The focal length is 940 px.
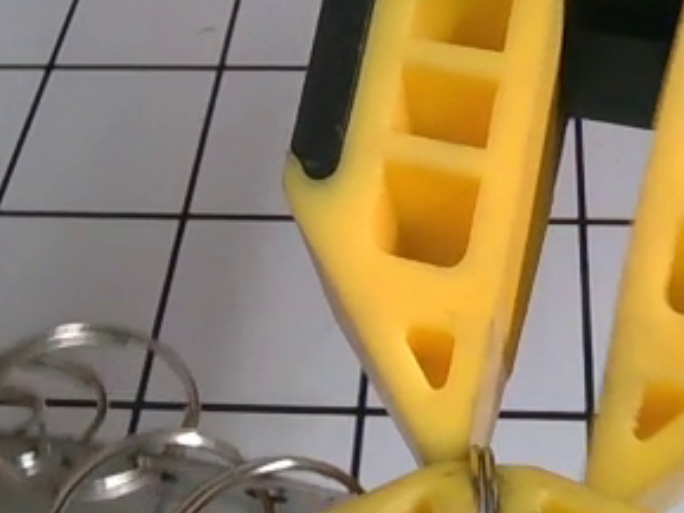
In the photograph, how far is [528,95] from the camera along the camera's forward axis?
0.098 metres

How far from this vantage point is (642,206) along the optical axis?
9.3cm

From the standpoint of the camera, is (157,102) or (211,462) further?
(157,102)

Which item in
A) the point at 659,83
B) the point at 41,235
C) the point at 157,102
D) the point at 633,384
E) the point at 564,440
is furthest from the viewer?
the point at 157,102

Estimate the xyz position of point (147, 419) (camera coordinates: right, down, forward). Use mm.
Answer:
(-84, 71, 434)

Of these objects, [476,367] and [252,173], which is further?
[252,173]

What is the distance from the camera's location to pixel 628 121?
0.153 m

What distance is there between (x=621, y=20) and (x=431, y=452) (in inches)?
3.02

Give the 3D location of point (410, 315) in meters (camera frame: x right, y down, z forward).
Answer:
(0.007, 0.006, 0.098)

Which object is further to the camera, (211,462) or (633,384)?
(211,462)

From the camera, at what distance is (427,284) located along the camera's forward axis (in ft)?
0.321

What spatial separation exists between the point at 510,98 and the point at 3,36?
0.535 m

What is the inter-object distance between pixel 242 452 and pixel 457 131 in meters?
0.331

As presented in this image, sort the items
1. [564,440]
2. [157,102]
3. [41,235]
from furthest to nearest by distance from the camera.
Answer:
1. [157,102]
2. [41,235]
3. [564,440]

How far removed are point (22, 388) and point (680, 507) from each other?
0.293 m

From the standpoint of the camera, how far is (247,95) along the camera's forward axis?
524mm

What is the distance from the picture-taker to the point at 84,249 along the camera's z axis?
19.15 inches

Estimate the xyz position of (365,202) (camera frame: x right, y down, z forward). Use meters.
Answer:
(0.003, -0.006, 0.101)

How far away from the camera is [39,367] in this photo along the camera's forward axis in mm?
454

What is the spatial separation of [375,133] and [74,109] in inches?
18.28

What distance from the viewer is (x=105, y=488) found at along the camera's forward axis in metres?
0.418

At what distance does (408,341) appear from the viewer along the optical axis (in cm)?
9.8

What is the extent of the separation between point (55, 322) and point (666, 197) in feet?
1.349
